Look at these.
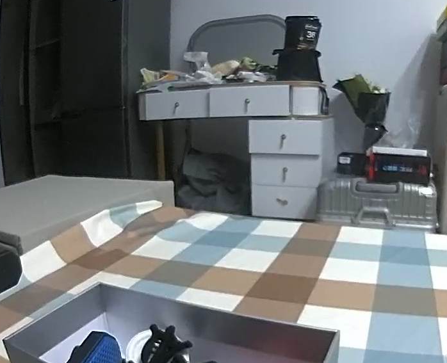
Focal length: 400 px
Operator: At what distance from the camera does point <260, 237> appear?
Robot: 0.56 metres.
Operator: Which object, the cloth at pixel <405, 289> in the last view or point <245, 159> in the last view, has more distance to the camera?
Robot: Point <245, 159> in the last view.
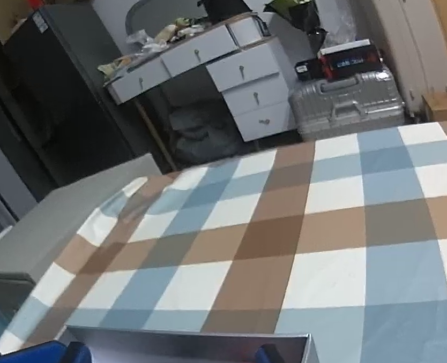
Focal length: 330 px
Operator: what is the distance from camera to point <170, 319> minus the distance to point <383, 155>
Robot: -0.11 metres.
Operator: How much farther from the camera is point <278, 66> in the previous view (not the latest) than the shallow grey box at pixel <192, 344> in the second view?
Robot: 1.65 metres.
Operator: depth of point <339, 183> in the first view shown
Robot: 1.45 metres.
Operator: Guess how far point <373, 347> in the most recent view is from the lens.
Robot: 0.17 metres.
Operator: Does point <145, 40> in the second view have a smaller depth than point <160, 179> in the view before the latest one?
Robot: Yes.
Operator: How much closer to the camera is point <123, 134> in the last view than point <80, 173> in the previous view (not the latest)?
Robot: 0.30 metres.
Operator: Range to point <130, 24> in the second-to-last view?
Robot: 2.01 metres.
